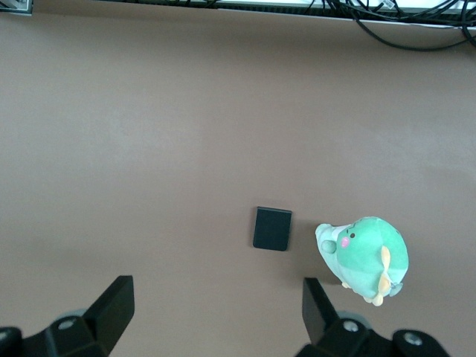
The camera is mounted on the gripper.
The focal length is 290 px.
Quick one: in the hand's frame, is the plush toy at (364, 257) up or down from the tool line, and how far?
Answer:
Move the gripper 0.085 meters down.
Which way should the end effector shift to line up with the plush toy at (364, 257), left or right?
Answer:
For the plush toy at (364, 257), it's right.
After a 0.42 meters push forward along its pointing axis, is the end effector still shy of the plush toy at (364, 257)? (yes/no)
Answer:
no
